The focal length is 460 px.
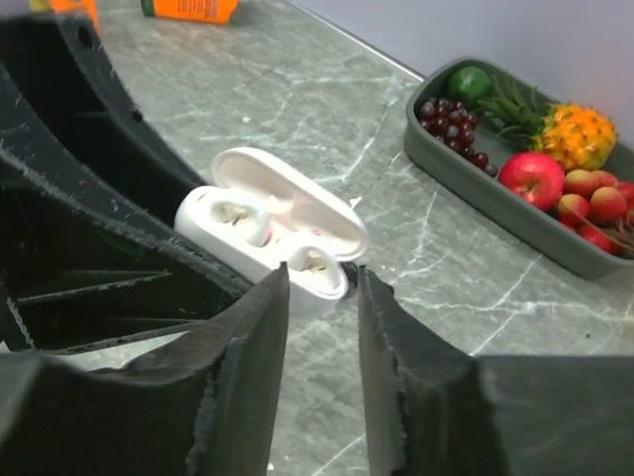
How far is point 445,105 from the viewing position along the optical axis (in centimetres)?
60.5

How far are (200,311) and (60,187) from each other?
61 mm

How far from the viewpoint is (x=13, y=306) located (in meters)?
0.145

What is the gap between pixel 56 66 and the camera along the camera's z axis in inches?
6.12

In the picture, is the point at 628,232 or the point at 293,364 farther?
the point at 628,232

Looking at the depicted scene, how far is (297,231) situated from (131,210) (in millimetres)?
57

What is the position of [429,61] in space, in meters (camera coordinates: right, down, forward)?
(0.185, -0.291, 0.732)

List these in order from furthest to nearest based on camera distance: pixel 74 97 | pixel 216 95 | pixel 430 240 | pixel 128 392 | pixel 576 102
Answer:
pixel 576 102 > pixel 216 95 > pixel 430 240 > pixel 74 97 > pixel 128 392

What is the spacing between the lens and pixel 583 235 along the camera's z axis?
521 millimetres

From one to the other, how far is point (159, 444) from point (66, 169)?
106mm

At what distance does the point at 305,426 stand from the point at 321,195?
0.277 meters

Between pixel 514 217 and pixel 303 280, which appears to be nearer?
pixel 303 280

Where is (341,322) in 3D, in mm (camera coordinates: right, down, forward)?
(24, 82, 444)

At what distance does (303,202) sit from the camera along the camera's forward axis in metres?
0.168

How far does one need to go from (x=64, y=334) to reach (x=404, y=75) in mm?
670

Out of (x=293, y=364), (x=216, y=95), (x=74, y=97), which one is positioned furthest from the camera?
(x=216, y=95)

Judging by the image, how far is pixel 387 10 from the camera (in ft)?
2.349

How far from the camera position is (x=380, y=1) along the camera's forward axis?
71.2 centimetres

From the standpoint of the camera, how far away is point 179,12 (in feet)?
2.160

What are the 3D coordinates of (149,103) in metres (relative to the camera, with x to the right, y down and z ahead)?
(-0.204, -0.164, 0.557)

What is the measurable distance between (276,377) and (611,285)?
577 millimetres

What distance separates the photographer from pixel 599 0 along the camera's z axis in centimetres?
55.1
